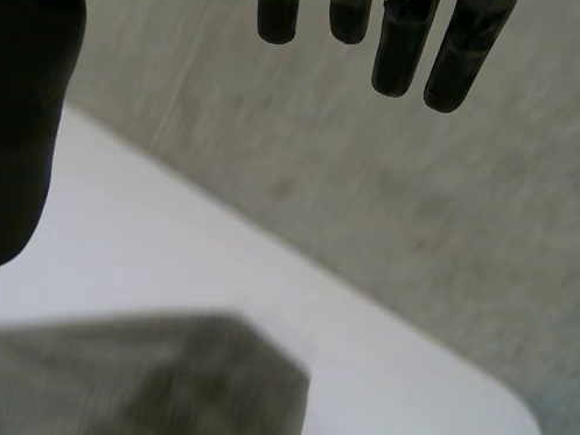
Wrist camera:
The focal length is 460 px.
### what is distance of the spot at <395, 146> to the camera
60.2 centimeters.

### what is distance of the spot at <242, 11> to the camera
60.5 centimeters.

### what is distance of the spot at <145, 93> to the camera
67.6 centimeters.

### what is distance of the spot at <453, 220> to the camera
60.9 centimeters.

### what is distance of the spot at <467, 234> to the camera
60.9 centimeters.

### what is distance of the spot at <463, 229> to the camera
60.9 centimeters.

